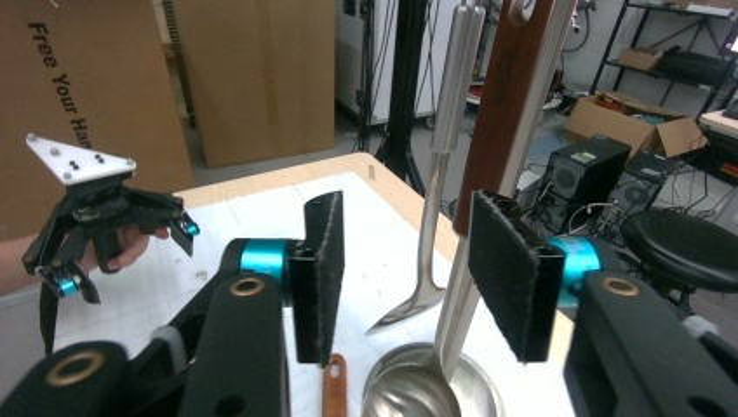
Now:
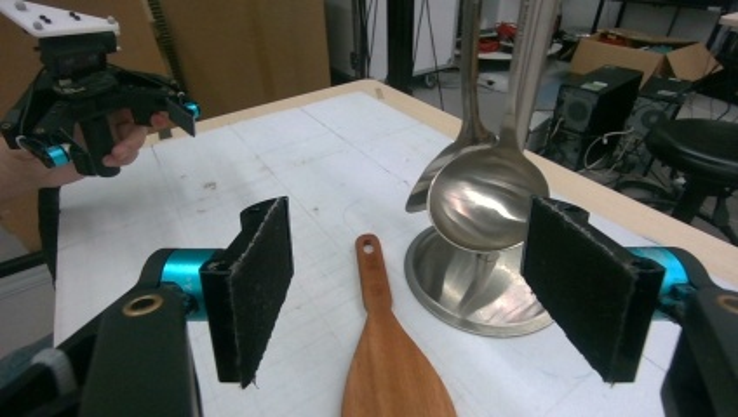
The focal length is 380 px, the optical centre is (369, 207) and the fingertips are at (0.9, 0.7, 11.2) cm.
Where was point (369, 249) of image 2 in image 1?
[335, 371]
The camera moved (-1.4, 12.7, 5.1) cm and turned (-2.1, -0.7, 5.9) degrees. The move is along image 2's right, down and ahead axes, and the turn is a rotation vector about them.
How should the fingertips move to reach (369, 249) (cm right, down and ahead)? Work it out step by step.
Same point in image 1: (335, 371)
Lens distortion: small
Corrected for the turn = (335, 371) rotated by (2.1, 0.7, -5.9) degrees = (356, 357)
Disparity in y = 357 − 249 = 108 px
Pixels from centre = 357 − 207 = 150 px
Depth = (focal length × move down − pixels from centre × move ahead) ÷ disparity = (380 × 12.7 − 150 × 5.1) ÷ 108 = (4826 − 765) ÷ 108 = 4061 ÷ 108 = 37.6 cm
Right of the camera = (x − centre x) × depth ÷ focal length = (369 − 369) × 37.6 ÷ 380 = 0.0 cm
Down from the camera = (y − centre y) × depth ÷ focal length = (249 − 207) × 37.6 ÷ 380 = 4.2 cm
Offset = (right, down, depth) − fingertips = (0.0, 4.2, 37.6) − (0.9, 0.7, 11.2) = (-0.9, 3.5, 26.4) cm
Would closing now pinch that exact spot? no
